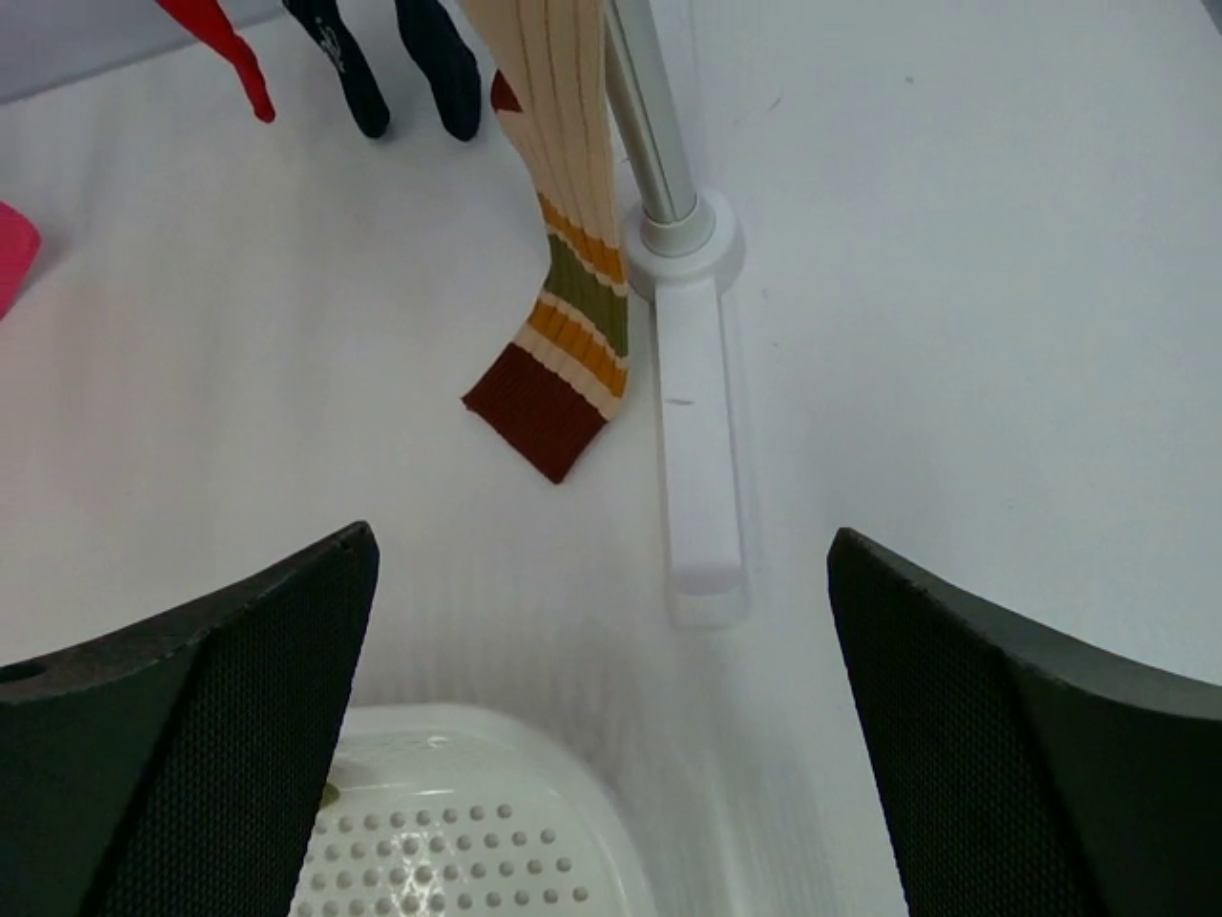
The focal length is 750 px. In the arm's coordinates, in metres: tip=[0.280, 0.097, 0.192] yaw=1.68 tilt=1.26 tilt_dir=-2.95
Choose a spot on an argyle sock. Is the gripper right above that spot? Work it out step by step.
Argyle sock: pixel (554, 386)
Spot straight below the gripper: (712, 655)
Gap right in the picture ≈ -0.070 m
Gap up in the picture ≈ 0.125 m
Picture right, in the arm's axes = (cos(yaw), sin(yaw)) = (cos(1.68), sin(1.68)) = (-0.109, 0.994)
Picture up, in the arm's axes = (-sin(yaw), cos(yaw)) = (-0.994, -0.109)
Move = gap right × picture right + gap up × picture up = -0.070 × (-0.109, 0.994) + 0.125 × (-0.994, -0.109) = (-0.117, -0.083) m
New position = tip + move = (0.280, 0.097) + (-0.117, -0.083) = (0.163, 0.014) m
Distance to move = √((-0.117)² + (-0.083)²) = 0.143 m
Lined up (within 0.02 m)? 0.143 ≥ 0.02, so no
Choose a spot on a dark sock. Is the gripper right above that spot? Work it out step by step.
Dark sock: pixel (434, 46)
Spot straight below the gripper: (712, 655)
Gap right in the picture ≈ -0.136 m
Gap up in the picture ≈ 0.328 m
Picture right, in the arm's axes = (cos(yaw), sin(yaw)) = (cos(1.68), sin(1.68)) = (-0.109, 0.994)
Picture up, in the arm's axes = (-sin(yaw), cos(yaw)) = (-0.994, -0.109)
Move = gap right × picture right + gap up × picture up = -0.136 × (-0.109, 0.994) + 0.328 × (-0.994, -0.109) = (-0.311, -0.171) m
New position = tip + move = (0.280, 0.097) + (-0.311, -0.171) = (-0.031, -0.074) m
Distance to move = √((-0.311)² + (-0.171)²) = 0.355 m
Lined up (within 0.02 m)? 0.355 ≥ 0.02, so no
